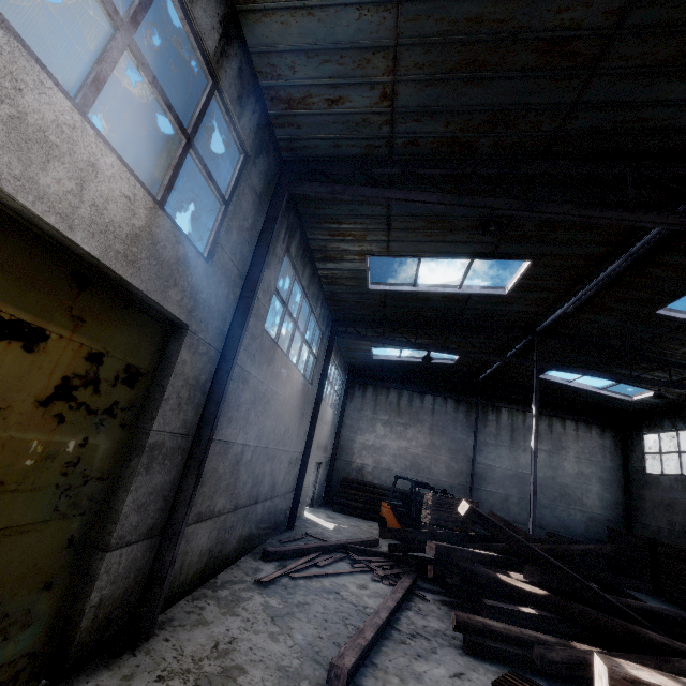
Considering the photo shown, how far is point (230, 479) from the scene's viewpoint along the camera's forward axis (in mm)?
6707

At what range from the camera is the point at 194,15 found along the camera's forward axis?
12.5 ft

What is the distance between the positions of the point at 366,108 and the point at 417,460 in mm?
18141

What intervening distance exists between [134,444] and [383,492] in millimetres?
15885

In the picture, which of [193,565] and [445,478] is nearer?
[193,565]

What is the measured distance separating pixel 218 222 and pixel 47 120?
253 cm

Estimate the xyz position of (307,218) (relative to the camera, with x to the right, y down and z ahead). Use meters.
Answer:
(-0.88, -3.05, 8.38)

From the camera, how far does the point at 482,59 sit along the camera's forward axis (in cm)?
482

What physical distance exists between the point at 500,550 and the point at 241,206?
9.72 metres

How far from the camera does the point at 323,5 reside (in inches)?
174

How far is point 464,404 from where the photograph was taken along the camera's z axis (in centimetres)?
2059

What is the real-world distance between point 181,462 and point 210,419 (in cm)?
69

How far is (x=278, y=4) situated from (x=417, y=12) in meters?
1.80

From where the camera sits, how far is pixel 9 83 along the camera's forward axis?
7.41ft

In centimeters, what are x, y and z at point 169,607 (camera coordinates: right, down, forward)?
(-264, 403, 523)

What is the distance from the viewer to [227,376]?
5398mm

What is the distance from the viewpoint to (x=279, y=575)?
7.20 meters

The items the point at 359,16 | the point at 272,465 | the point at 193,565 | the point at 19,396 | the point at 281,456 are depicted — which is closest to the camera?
the point at 19,396

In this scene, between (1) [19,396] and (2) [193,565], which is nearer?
(1) [19,396]

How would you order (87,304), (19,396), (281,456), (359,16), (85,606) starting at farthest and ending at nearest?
(281,456)
(359,16)
(85,606)
(87,304)
(19,396)

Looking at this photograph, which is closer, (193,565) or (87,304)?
(87,304)

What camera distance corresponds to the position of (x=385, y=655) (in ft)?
17.0

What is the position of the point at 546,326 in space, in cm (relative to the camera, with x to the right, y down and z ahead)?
(742, -61, 1253)
